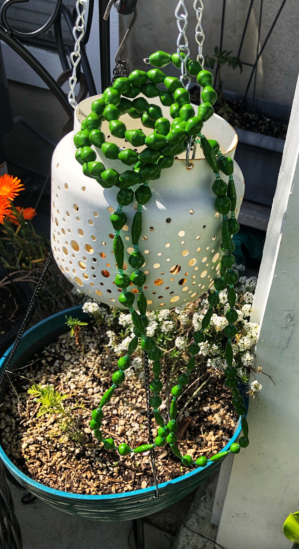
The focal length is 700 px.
Can you tell me which is farther away, the thin black chain seen at (149, 422) or the green beaded necklace seen at (146, 173)?

thin black chain

Where along the depth axis is the spot at pixel (142, 244), counting from the camera? I need it in m. Round it.

0.67

Work out how far the perforated ceramic pot seen at (163, 220) is from the camera's viewpoint. I need it in m. Round it.

0.66

Depth estimate for the spot at pixel (289, 295), please. I need it in m. Round it.

0.92

please estimate depth for the spot at pixel (177, 216)
I need it in m. Round it.

0.66

